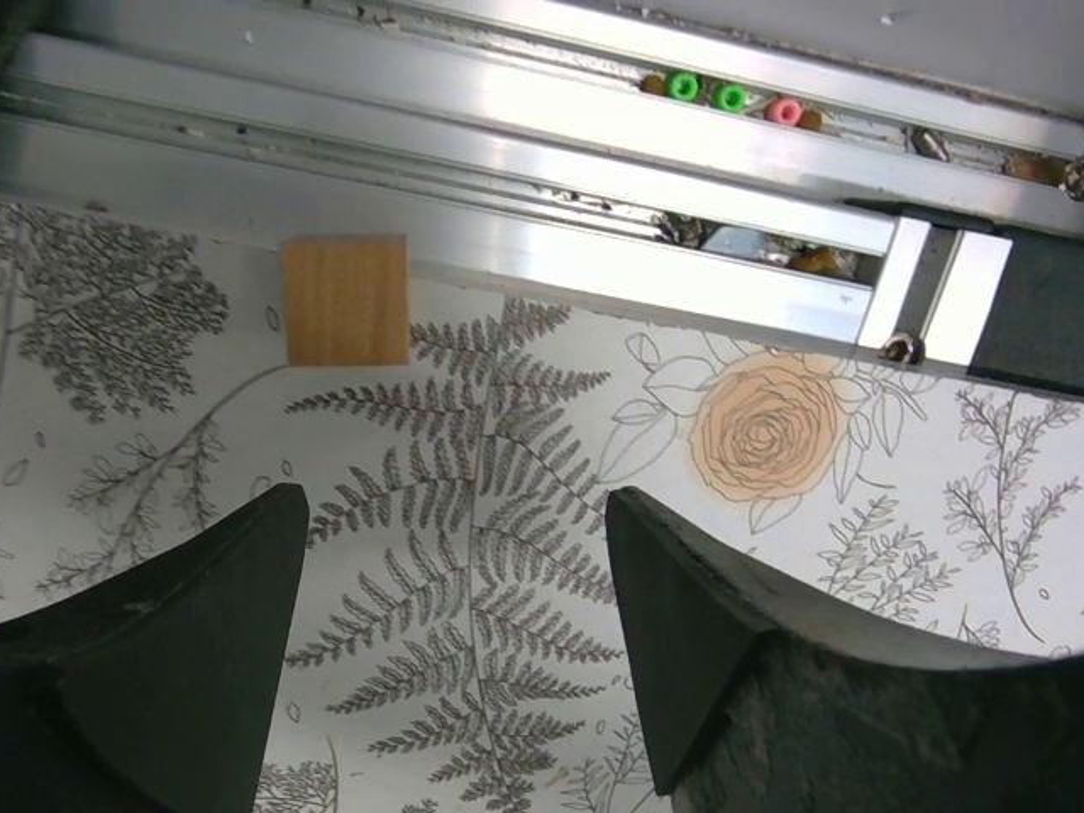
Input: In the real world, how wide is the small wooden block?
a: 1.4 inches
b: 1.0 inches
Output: b: 1.0 inches
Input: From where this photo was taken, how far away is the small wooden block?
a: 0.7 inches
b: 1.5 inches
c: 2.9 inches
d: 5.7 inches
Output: d: 5.7 inches
